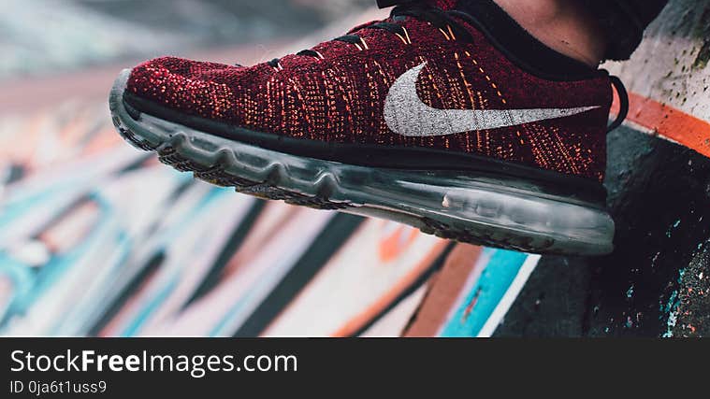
What's the range from the camera to the transparent air cushion sole at (391, 191) in metres? Answer in JSON. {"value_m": 0.613}
Can you tell how far the white nike swoosh logo at (454, 120) is from the camera in metres? Answer in JSON. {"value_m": 0.628}
Where along the depth axis is the red and black nike sneaker at (401, 123), counting from the camera in metres? Answer in JSON. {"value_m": 0.621}
Compute the depth of the red knit shoe upper at (408, 117) in camera coordinates. [metres] Answer in JSON. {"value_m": 0.621}
Looking at this photo, what's the depth of the surface at (660, 89) in metres? Answer in JSON. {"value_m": 0.694}
What's the z-distance of the surface at (174, 137) from the camera in metres? Answer in JSON. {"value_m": 0.585}
Distance of the surface at (439, 212) from the lens in metres? Answer in JSON. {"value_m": 0.612}
How long would a straight line from the red knit shoe upper at (408, 117) to the red and black nike sneaker at (401, 123) be in metres? Answer in JSON. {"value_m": 0.005}
